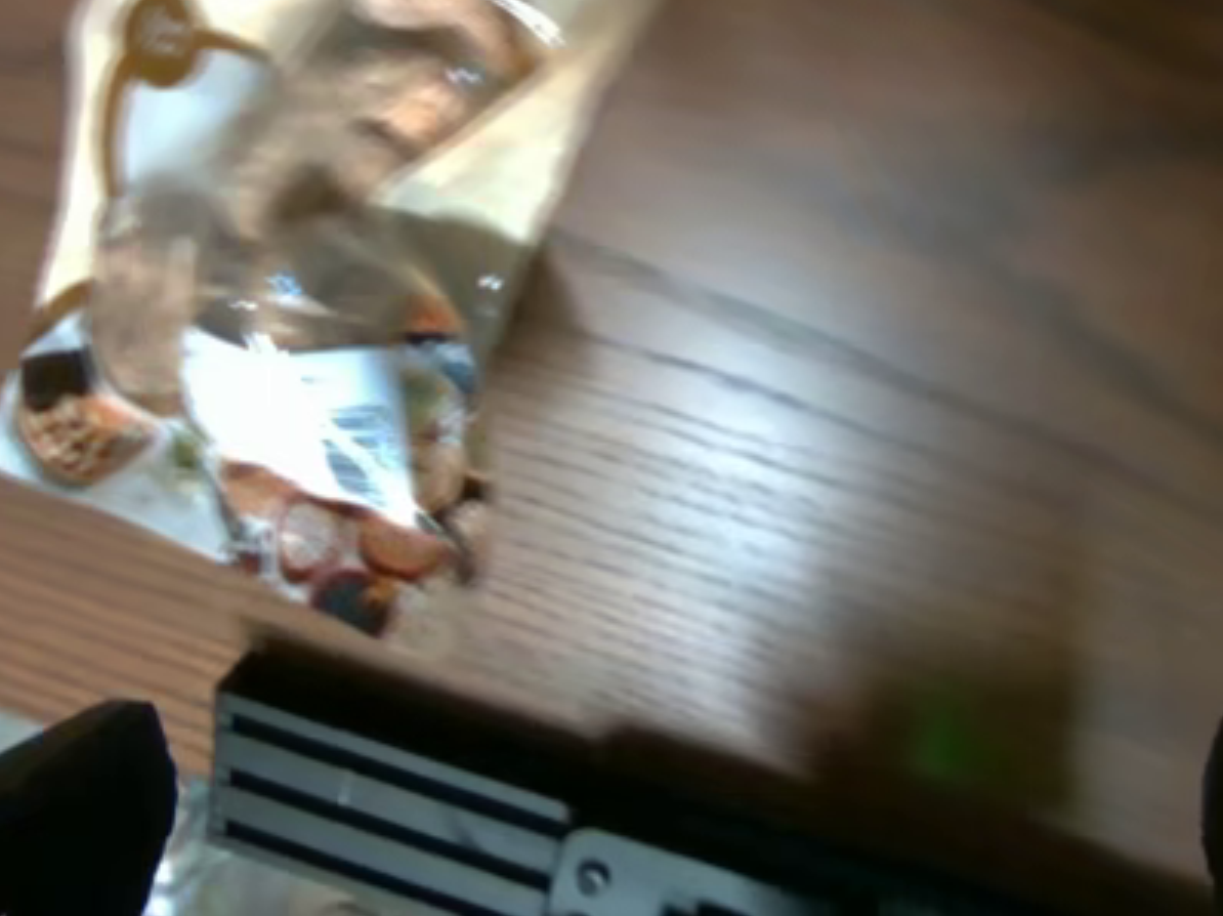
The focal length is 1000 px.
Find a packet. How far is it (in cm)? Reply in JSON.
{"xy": [357, 19], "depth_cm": 18.1}
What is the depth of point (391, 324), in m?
0.197
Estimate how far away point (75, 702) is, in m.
0.309
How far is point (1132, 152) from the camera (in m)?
0.198
